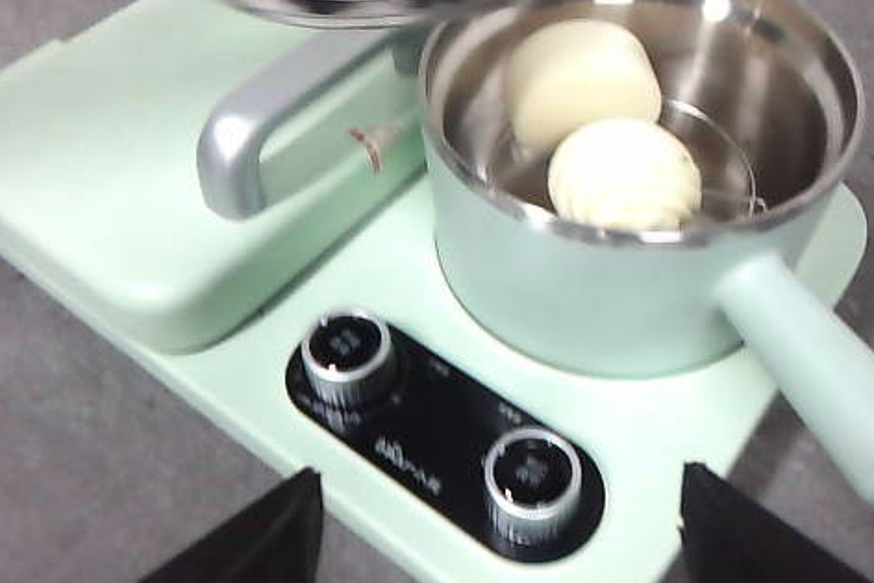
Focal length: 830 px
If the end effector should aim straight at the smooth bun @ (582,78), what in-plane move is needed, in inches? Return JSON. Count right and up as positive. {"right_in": 1.3, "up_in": 1.3}
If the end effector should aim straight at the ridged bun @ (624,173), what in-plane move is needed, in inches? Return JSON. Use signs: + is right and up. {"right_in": 1.8, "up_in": 0.2}
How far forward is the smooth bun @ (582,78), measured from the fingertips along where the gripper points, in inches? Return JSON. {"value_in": 9.1}
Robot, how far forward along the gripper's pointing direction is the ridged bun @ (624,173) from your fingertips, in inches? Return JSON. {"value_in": 7.4}
